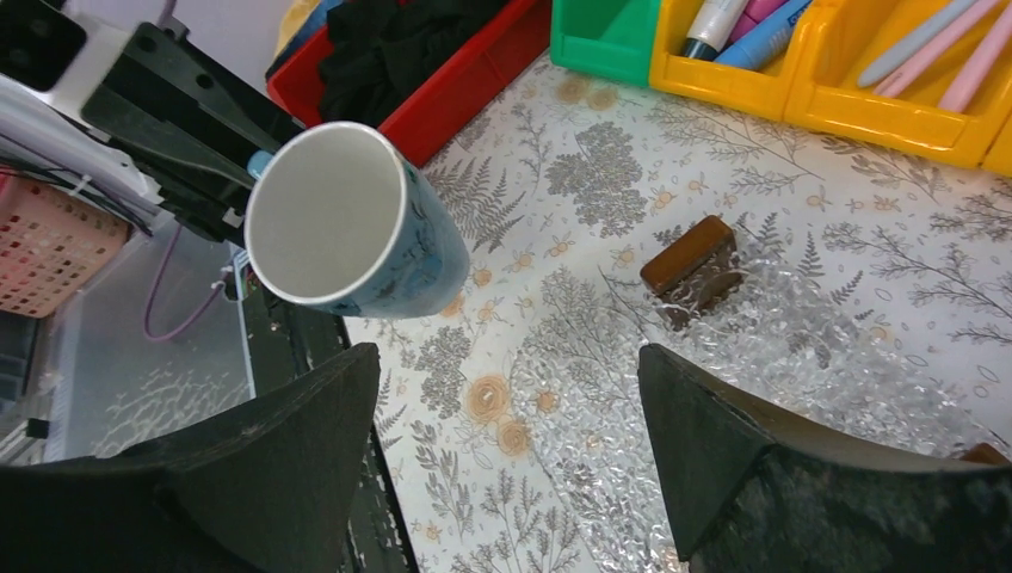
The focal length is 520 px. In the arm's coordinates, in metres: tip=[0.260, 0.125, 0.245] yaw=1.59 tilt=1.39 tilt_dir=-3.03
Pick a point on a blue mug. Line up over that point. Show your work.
Blue mug: at (356, 250)
Where the gripper would land: (679, 476)
Offset right in the picture ≈ -0.106 m
Offset up in the picture ≈ 0.089 m
Picture right, in the arm's axes = (cos(yaw), sin(yaw)) = (cos(1.59), sin(1.59)) = (-0.019, 1.000)
Picture up, in the arm's axes = (-sin(yaw), cos(yaw)) = (-1.000, -0.019)
Move = offset right * picture right + offset up * picture up = -0.106 * (-0.019, 1.000) + 0.089 * (-1.000, -0.019) = (-0.087, -0.108) m
New position = tip + move = (0.260, 0.125) + (-0.087, -0.108) = (0.173, 0.017) m
Distance to move = sqrt((-0.087)^2 + (-0.108)^2) = 0.139 m
Already lined up (within 0.02 m)? 0.139 >= 0.02, so no
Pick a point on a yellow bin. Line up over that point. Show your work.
Yellow bin: at (858, 26)
Where the gripper would land: (679, 476)
Offset right in the picture ≈ 0.183 m
Offset up in the picture ≈ 0.295 m
Picture right, in the arm's axes = (cos(yaw), sin(yaw)) = (cos(1.59), sin(1.59)) = (-0.019, 1.000)
Picture up, in the arm's axes = (-sin(yaw), cos(yaw)) = (-1.000, -0.019)
Move = offset right * picture right + offset up * picture up = 0.183 * (-0.019, 1.000) + 0.295 * (-1.000, -0.019) = (-0.298, 0.177) m
New position = tip + move = (0.260, 0.125) + (-0.298, 0.177) = (-0.038, 0.302) m
Distance to move = sqrt((-0.298)^2 + 0.177^2) = 0.347 m
Already lined up (within 0.02 m)? 0.347 >= 0.02, so no
